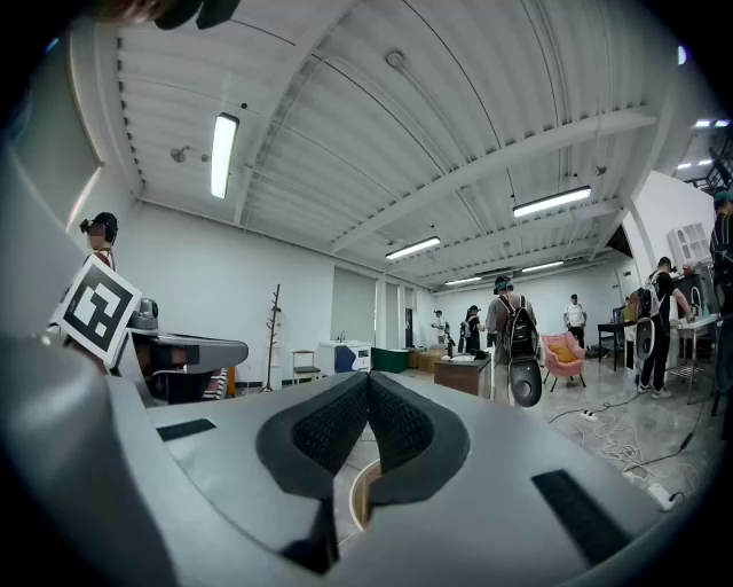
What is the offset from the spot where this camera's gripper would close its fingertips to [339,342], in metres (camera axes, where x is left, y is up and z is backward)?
(0.607, -1.115, -3.485)

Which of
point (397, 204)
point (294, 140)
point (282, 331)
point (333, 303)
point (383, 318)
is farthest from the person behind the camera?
point (383, 318)

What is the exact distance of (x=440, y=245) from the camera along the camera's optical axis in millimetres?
3752

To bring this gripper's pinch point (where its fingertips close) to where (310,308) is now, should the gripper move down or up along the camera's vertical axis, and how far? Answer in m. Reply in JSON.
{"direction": "down", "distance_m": 0.378}

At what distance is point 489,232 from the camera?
3011mm

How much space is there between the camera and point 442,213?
103.08 inches

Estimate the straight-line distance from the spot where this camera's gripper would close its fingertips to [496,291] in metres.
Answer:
2.153

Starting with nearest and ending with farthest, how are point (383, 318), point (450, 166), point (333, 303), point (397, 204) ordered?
point (450, 166) → point (397, 204) → point (333, 303) → point (383, 318)

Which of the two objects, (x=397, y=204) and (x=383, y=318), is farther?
(x=383, y=318)

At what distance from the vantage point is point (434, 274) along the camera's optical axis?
5134 mm

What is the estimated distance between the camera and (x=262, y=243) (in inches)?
116.59

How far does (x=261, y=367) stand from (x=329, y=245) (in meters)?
2.723

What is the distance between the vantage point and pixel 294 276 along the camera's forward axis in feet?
10.797

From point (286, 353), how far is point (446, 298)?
4.600 m

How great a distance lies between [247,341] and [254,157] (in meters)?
2.668

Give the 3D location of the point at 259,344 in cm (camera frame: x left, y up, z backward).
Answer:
(186.8, -97.8, -262.5)

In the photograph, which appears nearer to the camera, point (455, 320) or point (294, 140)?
point (294, 140)

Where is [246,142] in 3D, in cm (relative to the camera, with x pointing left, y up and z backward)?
(128.5, 153.1, -129.2)

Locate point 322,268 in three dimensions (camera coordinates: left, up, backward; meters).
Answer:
(1.012, 0.411, -3.749)

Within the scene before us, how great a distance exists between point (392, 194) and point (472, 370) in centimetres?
232.1

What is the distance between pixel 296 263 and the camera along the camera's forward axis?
3.353 metres

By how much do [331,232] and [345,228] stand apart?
317mm

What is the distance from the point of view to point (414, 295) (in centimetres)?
535.1

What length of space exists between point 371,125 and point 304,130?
0.653 meters

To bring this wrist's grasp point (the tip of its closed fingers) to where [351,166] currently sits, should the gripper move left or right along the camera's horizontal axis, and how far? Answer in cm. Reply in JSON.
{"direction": "left", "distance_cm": 19.5}

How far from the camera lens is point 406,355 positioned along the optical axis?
4.235 meters

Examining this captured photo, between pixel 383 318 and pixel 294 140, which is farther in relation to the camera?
pixel 383 318
